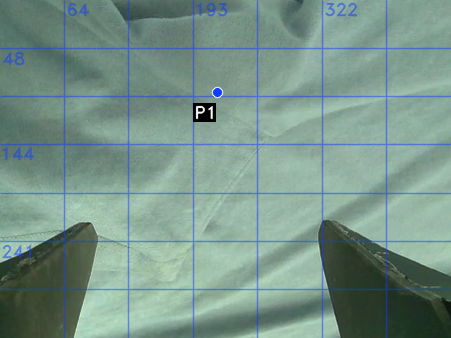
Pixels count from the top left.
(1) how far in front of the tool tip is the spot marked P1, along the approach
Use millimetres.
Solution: 70 mm
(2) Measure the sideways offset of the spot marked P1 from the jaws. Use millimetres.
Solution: Right by 7 mm
